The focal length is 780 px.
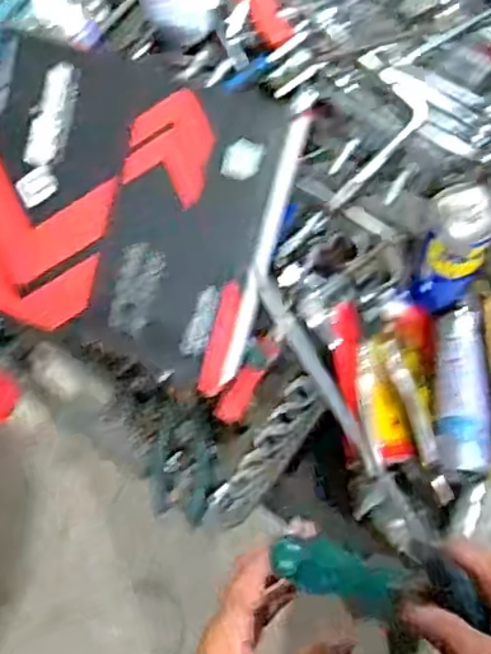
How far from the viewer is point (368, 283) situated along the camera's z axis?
77.3cm

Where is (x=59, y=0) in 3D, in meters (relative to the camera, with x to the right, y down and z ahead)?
(-0.181, -0.319, 0.758)

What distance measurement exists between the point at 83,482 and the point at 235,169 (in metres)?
1.149

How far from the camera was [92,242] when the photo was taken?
2.537 feet

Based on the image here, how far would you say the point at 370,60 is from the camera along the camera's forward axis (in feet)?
2.954

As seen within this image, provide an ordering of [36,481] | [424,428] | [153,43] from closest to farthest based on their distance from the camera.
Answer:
[424,428] → [153,43] → [36,481]

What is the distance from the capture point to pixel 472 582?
477mm

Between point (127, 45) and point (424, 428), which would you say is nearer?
point (424, 428)

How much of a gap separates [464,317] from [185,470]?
31.9cm

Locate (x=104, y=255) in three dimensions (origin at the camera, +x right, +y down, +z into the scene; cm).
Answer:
(-12.8, -6.7, 72.1)

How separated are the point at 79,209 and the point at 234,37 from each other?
32.8 centimetres

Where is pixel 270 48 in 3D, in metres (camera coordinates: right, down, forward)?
(0.030, -0.335, 0.918)

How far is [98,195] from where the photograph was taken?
76.7cm

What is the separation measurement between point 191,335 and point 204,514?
17.1 cm

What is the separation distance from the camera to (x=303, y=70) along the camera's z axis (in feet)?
2.951

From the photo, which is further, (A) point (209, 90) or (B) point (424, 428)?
(A) point (209, 90)

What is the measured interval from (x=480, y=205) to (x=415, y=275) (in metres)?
0.134

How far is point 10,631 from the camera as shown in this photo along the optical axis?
1.523m

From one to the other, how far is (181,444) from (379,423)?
0.628 feet

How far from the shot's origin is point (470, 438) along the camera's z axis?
0.730 metres

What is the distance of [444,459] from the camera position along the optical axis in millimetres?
728

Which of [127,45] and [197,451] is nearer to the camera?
[197,451]

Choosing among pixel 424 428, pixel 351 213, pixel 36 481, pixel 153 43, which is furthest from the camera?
pixel 36 481
